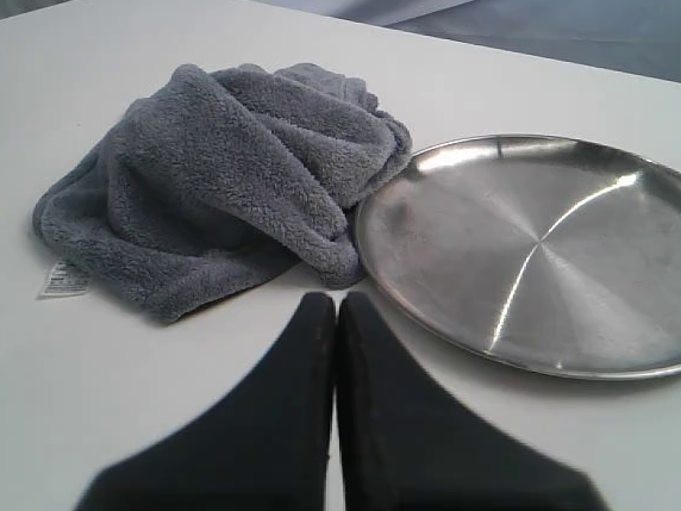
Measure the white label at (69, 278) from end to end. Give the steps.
Real size ≈ 3.0 cm
Endpoints: (47, 278), (88, 278)
Size in pixels = 88 - 47 = 41 px
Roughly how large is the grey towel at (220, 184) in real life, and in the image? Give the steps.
Real size ≈ 29.2 cm
Endpoints: (34, 222), (410, 147)
Size in pixels = √((410 - 34)² + (222 - 147)²) = 383 px
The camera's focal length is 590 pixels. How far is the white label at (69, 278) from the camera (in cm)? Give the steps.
Distance = focal length × real size / size in pixels = 590 × 3.0 / 41 = 43.2 cm
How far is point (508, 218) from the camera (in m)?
0.439
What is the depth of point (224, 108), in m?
0.369
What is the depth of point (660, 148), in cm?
51.2
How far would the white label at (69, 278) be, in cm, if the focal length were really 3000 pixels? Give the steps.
Distance = focal length × real size / size in pixels = 3000 × 3.0 / 41 = 219.5 cm
